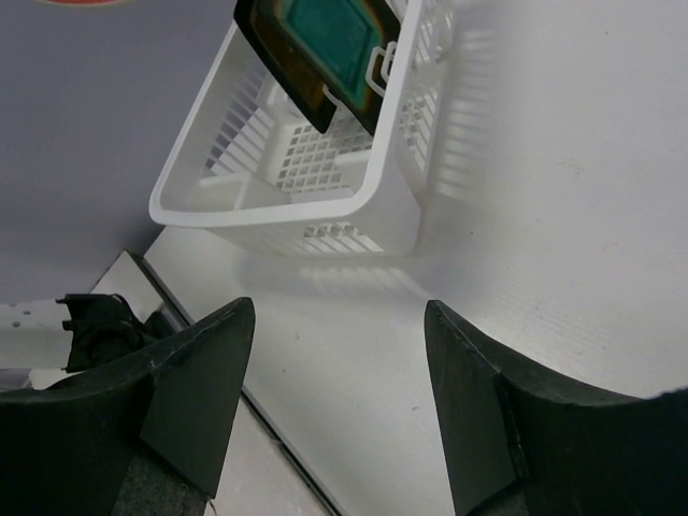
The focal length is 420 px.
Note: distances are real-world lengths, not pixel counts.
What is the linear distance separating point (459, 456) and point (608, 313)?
0.954 ft

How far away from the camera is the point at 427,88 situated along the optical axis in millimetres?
528

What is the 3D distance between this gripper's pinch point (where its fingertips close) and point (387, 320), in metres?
0.289

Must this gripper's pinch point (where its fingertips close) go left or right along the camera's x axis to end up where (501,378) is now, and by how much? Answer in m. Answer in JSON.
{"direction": "right", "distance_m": 0.034}

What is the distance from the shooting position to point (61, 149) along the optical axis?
62.8 centimetres

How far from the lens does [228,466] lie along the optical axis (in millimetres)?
442

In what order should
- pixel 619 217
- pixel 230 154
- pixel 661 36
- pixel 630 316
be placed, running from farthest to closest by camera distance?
1. pixel 230 154
2. pixel 661 36
3. pixel 619 217
4. pixel 630 316

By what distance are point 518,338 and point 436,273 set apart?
10.2 centimetres

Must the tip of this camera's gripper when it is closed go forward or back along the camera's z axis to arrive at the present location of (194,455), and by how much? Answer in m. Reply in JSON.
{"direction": "back", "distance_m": 0.053}

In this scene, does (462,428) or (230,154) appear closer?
(462,428)

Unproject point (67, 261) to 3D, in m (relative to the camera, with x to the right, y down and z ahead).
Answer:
(-0.479, 0.011, 0.698)

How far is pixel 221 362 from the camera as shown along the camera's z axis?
115 mm

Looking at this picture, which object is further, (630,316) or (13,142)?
(13,142)

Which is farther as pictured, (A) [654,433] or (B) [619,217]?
(B) [619,217]

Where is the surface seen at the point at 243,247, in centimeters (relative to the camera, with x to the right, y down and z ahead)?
(-15.2, -1.0, 58.2)

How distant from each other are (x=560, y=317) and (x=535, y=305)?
22 millimetres

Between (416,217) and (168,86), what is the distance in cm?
50.6

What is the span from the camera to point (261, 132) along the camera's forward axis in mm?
630

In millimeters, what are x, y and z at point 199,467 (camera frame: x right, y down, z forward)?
(-37, 51, 100)

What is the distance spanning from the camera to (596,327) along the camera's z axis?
33.3 cm

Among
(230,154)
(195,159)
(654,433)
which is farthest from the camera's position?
(230,154)

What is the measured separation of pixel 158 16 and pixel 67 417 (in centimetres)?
75.1

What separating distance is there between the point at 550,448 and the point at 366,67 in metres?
0.561

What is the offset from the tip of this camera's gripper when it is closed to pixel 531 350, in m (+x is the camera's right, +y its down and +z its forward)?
(0.154, 0.061, 0.200)

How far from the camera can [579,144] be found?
1.343 feet

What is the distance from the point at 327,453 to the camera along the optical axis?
399 millimetres

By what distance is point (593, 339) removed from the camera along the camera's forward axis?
1.082 feet
